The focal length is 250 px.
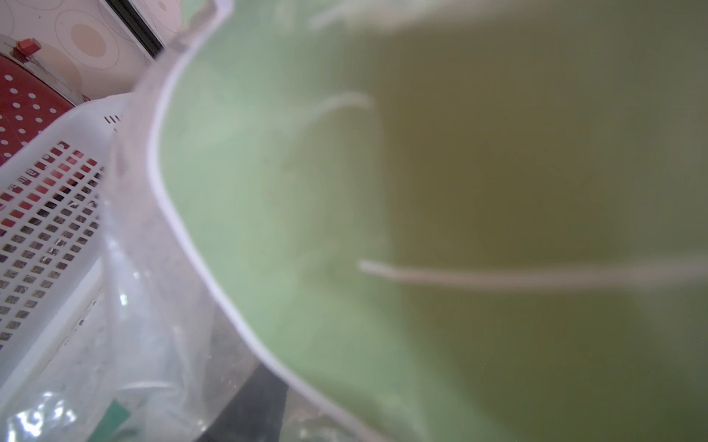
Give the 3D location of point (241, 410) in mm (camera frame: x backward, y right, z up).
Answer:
(-64, -29, -46)

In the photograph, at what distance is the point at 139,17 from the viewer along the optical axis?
0.598 m

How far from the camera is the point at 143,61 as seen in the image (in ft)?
2.074

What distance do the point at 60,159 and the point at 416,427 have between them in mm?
441

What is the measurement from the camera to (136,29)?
602 mm

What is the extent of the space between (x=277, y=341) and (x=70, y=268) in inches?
13.07

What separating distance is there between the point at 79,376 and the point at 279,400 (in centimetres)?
28.1

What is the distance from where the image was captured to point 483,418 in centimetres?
14.3

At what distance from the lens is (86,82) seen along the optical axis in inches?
21.66

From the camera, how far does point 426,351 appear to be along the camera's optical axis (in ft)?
0.549

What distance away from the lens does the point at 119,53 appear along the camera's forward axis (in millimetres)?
593

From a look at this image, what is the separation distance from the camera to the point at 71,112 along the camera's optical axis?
0.965 feet

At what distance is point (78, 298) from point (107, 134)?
0.185 metres

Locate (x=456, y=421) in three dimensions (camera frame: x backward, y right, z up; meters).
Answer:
(-0.061, 0.025, -0.046)

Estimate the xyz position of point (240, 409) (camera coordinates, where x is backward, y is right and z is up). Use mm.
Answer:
(-64, -29, -46)

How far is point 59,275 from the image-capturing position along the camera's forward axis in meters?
0.284
